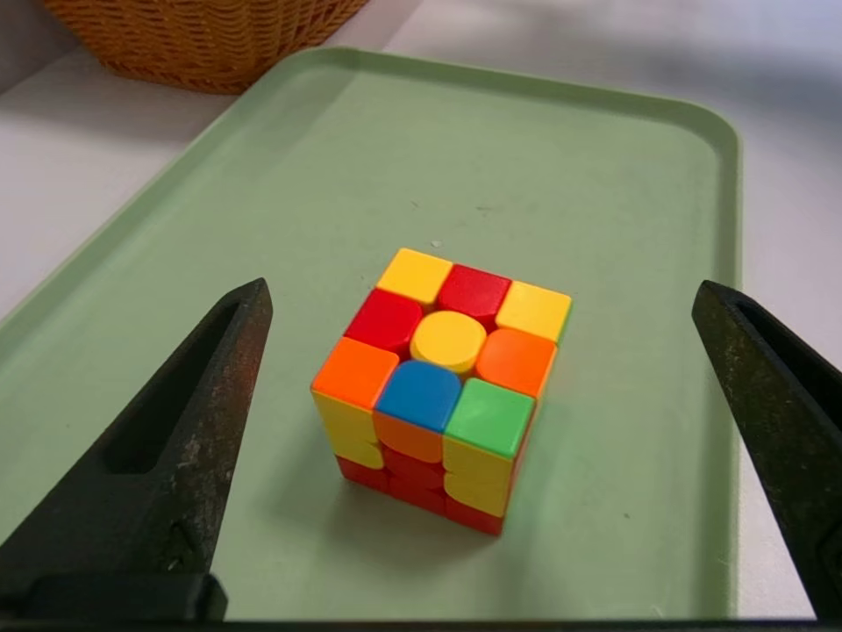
How much jaw opening does the multicoloured puzzle cube @ [442, 387] require? Use a full sentence.
Answer:
The multicoloured puzzle cube @ [442, 387] has a width of 5.5 centimeters.
I need the actual distance from the multicoloured puzzle cube @ [442, 387] to the tray @ [315, 176], not the on-screen one. Use a full sentence.
Answer:
A straight line from the multicoloured puzzle cube @ [442, 387] to the tray @ [315, 176] would be 17.9 centimeters long.
Where along the depth axis is the tray @ [315, 176], counting from the camera? Use a full sentence.
Answer:
The tray @ [315, 176] has a depth from the camera of 28.7 centimeters.
For this image, determine the depth of the multicoloured puzzle cube @ [442, 387]. Use a full sentence.
Answer:
The multicoloured puzzle cube @ [442, 387] is at a depth of 14.4 centimeters.
